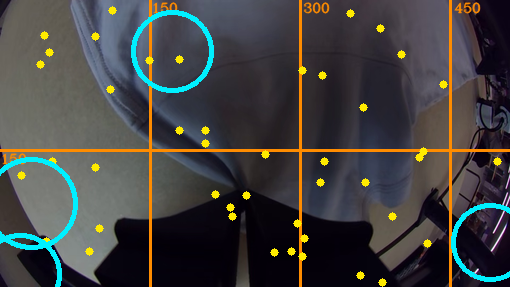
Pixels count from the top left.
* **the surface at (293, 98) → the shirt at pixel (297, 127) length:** 17 mm.
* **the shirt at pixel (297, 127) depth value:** 105 mm.
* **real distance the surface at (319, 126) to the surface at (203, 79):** 73 mm.
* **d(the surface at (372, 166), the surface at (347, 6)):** 122 mm.
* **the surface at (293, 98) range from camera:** 100 mm.
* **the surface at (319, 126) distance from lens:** 106 mm.
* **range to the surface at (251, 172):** 109 mm.
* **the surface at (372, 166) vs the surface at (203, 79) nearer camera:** The surface at (203, 79).
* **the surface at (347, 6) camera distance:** 81 mm.
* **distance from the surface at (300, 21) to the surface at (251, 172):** 96 mm.
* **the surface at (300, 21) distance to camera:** 85 mm.
